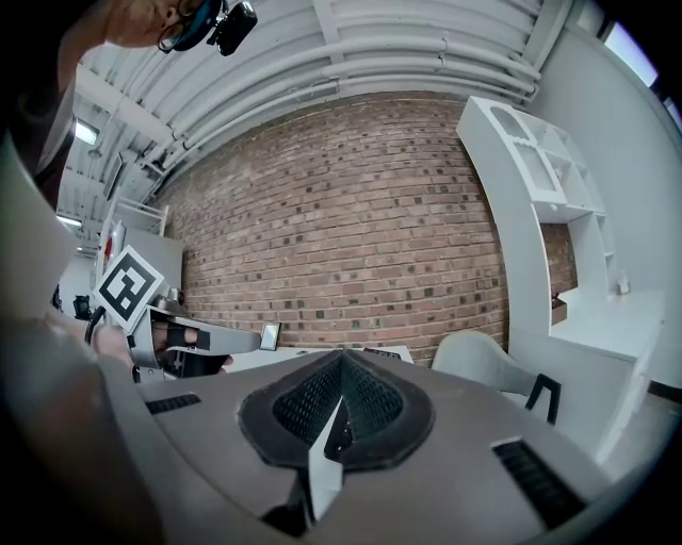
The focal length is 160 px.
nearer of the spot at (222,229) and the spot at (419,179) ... spot at (419,179)
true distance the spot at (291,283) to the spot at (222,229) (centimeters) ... 73.0
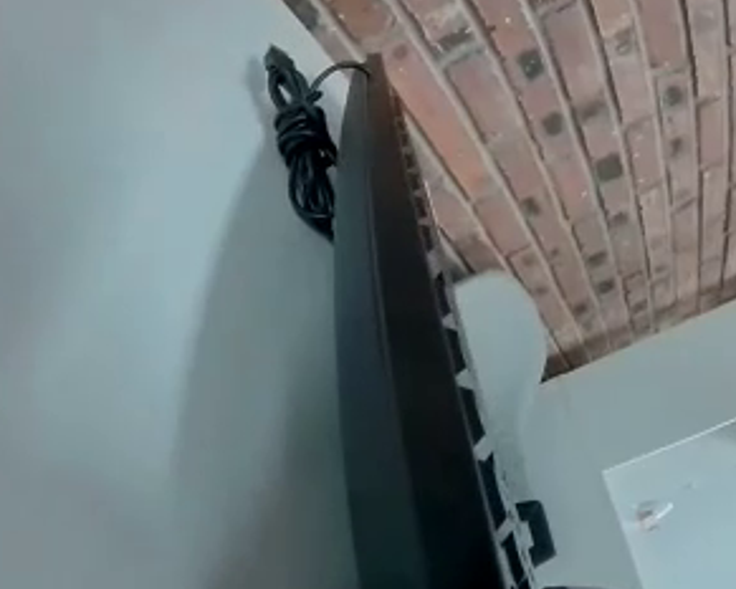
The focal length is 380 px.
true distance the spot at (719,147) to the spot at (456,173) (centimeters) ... 41.7
